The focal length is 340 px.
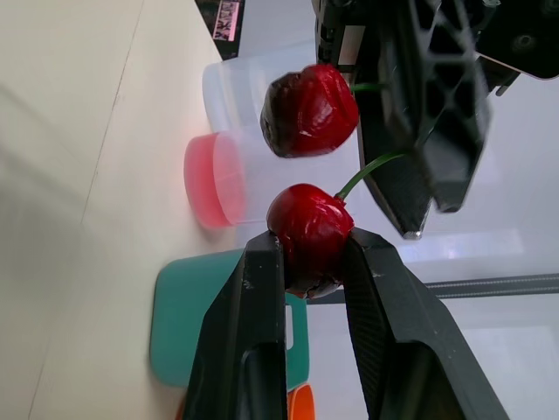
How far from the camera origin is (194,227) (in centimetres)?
57.4

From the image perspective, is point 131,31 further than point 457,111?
Yes

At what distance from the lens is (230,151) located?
1.870ft

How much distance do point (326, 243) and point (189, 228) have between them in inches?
19.17

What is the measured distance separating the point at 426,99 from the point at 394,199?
0.113 ft

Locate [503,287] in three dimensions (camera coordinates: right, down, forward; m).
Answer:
(0.470, 0.160, 0.708)

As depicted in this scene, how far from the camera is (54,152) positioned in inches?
12.09

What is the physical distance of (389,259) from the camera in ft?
0.247

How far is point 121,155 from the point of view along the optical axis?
40.4cm

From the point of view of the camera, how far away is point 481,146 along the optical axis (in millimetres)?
85

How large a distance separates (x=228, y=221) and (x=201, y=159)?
11.8 centimetres

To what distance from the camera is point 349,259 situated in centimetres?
8.6

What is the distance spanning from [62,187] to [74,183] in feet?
0.052

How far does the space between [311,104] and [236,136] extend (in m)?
0.505

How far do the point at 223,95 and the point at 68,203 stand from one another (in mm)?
433

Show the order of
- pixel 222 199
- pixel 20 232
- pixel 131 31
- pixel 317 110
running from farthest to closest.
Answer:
pixel 222 199 → pixel 131 31 → pixel 20 232 → pixel 317 110

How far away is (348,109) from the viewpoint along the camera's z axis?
10.1 cm

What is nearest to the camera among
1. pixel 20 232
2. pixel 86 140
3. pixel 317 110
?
pixel 317 110

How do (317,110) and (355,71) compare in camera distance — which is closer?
(317,110)

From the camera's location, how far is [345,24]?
120mm

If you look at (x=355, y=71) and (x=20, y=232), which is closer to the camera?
(x=355, y=71)

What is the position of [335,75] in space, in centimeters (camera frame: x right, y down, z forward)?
(1.7, -4.0, 10.0)

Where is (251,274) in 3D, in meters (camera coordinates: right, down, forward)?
(-0.006, 0.013, 0.072)
